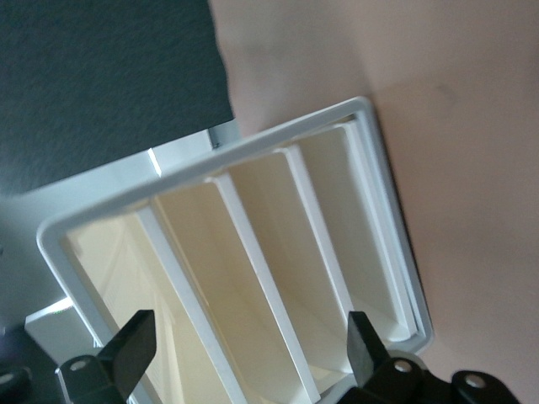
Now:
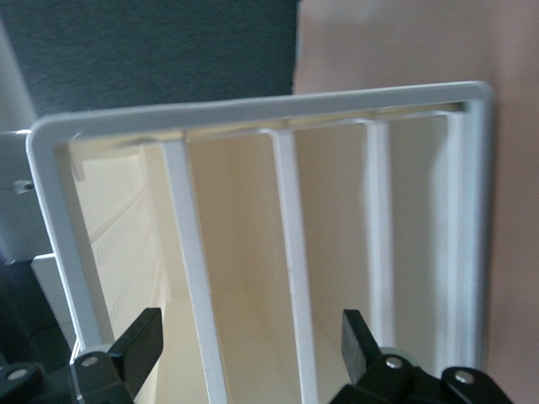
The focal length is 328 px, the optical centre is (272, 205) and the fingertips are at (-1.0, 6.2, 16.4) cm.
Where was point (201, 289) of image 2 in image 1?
[195, 308]
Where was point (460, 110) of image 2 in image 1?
[351, 119]
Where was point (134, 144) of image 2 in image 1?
[114, 216]
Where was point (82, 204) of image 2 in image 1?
[87, 272]
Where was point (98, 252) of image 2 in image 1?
[108, 301]
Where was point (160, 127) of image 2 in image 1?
[131, 202]
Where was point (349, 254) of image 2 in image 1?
[303, 246]
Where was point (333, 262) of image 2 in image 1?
[293, 255]
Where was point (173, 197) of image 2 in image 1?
[155, 247]
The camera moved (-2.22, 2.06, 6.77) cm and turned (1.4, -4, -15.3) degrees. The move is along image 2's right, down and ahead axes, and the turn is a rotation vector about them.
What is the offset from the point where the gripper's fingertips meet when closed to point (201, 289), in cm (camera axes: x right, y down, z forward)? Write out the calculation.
In image 1: (195, 308)
Lens distortion: small, but the shift is too small to rely on once the turn is undone
Estimated depth ≈ 19.8 cm
Right of the camera = (x − centre x) × depth / focal length = (201 − 272) × 19.8 / 328 = -4.3 cm
Down from the camera = (y − centre y) × depth / focal length = (289 − 205) × 19.8 / 328 = 5.1 cm
From the fingertips = (right, down, depth) − fingertips = (-4.3, 5.1, 19.8) − (-1.0, 6.2, 16.4) = (-3.3, -1.1, 3.4) cm
Between the fingers? no
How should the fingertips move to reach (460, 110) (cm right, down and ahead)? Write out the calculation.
In image 1: (351, 119)
Lens distortion: small
Without the rotation = (351, 119) rotated by (-1.4, 4, 15.3) degrees = (394, 153)
Disparity in x = 394 − 460 = -66 px
Pixels from centre = 394 − 272 = 122 px
Depth = (focal length × move right − pixels from centre × move ahead) / disparity = (328 × (-2.22) − 122 × 6.77) / (-66) = (-728.16 − 825.94) / (-66) = -1554.1 / (-66) = 23.5 cm
Right of the camera ≈ 13.7 cm
Down from the camera ≈ -6.9 cm
From the fingertips = (right, down, depth) − fingertips = (13.7, -6.9, 23.5) − (-1.0, 6.2, 16.4) = (14.7, -13.1, 7.1) cm
Between the fingers? no
